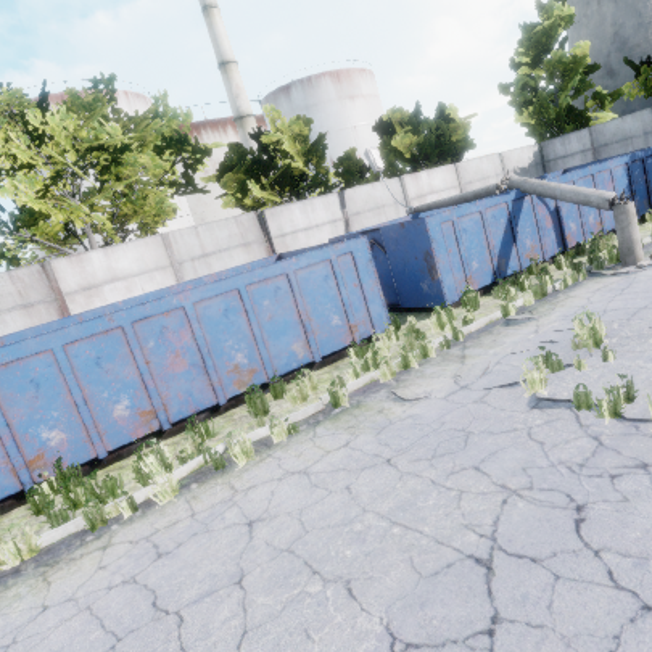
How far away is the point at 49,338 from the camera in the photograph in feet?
26.7

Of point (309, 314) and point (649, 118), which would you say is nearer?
point (309, 314)

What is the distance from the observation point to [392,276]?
13221 mm

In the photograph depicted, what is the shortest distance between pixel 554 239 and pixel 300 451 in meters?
10.3

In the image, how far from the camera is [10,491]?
801 centimetres

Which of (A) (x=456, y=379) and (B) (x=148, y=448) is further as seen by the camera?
(B) (x=148, y=448)

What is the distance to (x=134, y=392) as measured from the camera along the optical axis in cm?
874

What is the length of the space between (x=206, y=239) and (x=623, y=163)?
520 inches

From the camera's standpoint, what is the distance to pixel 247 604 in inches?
169

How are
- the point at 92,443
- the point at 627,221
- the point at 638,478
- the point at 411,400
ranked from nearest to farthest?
the point at 638,478
the point at 411,400
the point at 92,443
the point at 627,221

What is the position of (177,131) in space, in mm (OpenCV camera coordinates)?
(-4937, -6674, 18269)

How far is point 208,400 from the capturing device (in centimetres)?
931

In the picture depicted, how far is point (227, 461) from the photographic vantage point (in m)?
7.36

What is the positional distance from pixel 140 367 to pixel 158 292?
15.3 ft

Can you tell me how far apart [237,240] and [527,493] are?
13817 mm

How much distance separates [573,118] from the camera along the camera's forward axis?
2433 centimetres

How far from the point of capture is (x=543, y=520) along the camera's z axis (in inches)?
158

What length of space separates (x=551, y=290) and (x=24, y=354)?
9.79 meters

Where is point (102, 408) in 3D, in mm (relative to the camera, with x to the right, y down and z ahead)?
(-3423, 1273, 8534)

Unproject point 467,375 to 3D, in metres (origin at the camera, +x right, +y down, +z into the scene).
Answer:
(2.15, 0.75, 7.55)

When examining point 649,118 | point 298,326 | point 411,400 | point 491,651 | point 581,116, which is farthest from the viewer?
point 581,116

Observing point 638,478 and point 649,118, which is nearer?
point 638,478

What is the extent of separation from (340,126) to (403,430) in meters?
51.3
